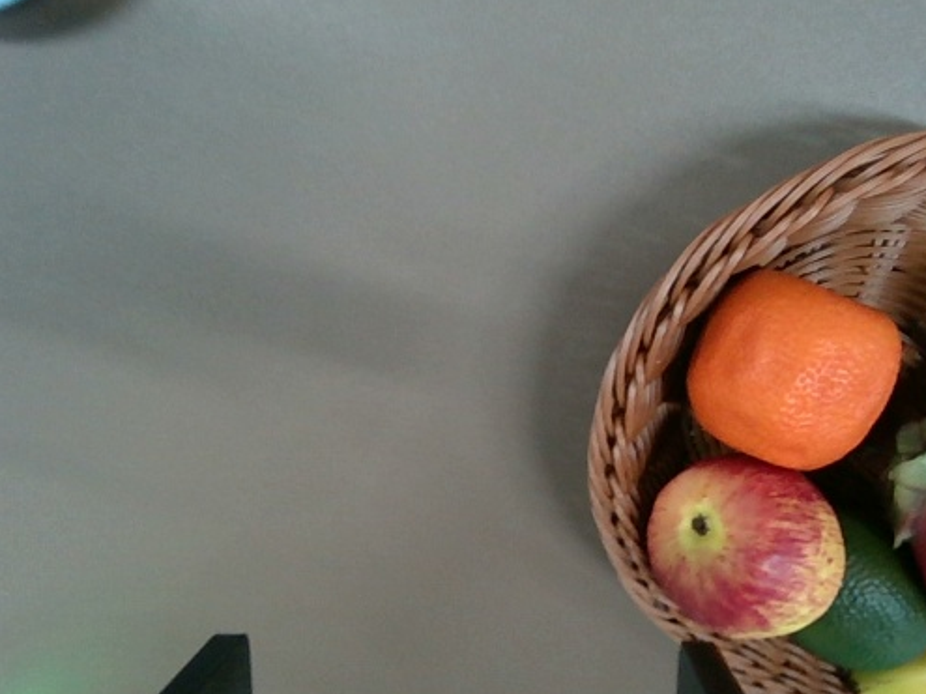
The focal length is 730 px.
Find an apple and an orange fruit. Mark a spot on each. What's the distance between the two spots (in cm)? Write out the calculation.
Apple: pixel (743, 535), depth ≈ 25.6 cm
Orange fruit: pixel (794, 367), depth ≈ 24.7 cm
Difference across the image ≈ 6.1 cm
Depth difference = 25.6 − 24.7 = 0.9 cm
Total distance = √(difference across the image² + depth difference²) = √(6.1² + 0.9²) = 6.2 cm
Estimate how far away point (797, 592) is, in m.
0.257
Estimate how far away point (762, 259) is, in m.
0.267
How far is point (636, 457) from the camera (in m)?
0.296
